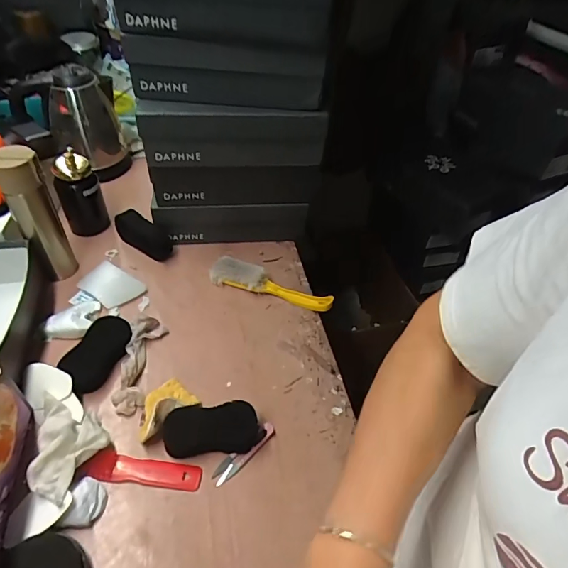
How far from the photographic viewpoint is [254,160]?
0.74m

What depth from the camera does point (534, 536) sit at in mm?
212

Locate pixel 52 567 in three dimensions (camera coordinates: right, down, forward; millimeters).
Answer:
(-250, 305, 472)

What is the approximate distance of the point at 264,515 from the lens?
550 mm

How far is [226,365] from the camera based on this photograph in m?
0.69

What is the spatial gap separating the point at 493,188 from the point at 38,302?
3.242 ft

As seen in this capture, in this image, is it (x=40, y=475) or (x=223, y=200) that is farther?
(x=223, y=200)

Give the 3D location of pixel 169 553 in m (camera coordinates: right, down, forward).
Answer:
(-0.135, 0.317, 0.515)

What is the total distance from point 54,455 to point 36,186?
392 millimetres

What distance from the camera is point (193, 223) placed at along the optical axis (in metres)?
0.83

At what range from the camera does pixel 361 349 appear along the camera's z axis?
44.53 inches

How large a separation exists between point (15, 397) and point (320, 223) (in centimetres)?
77.7

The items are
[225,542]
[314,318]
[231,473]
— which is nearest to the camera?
[225,542]

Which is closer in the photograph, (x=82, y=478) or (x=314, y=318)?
(x=82, y=478)

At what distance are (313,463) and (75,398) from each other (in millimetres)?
343

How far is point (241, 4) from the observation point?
503 millimetres

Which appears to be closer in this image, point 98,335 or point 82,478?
point 82,478

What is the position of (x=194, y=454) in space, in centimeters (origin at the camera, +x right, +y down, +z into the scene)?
(-12.1, 23.1, 59.3)

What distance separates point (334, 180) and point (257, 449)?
630mm

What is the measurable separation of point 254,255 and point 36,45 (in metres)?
0.72

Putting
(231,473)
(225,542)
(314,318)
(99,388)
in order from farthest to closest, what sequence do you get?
(314,318) → (99,388) → (231,473) → (225,542)

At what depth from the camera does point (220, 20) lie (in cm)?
59.9

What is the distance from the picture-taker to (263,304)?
30.65 inches
